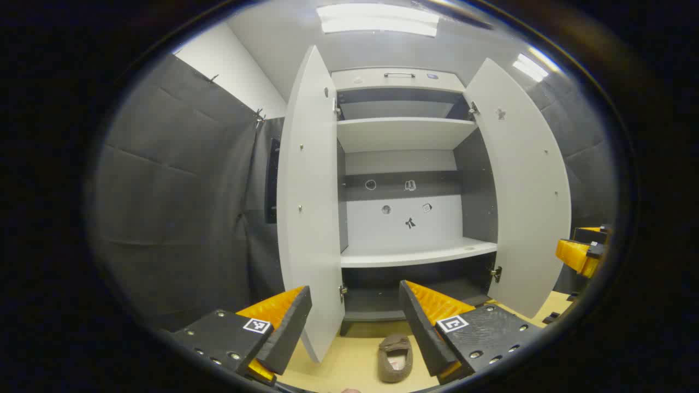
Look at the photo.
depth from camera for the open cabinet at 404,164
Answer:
70.0 cm
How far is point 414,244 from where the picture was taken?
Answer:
64.5 cm
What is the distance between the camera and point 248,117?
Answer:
108.1 cm
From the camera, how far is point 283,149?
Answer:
21.0 cm
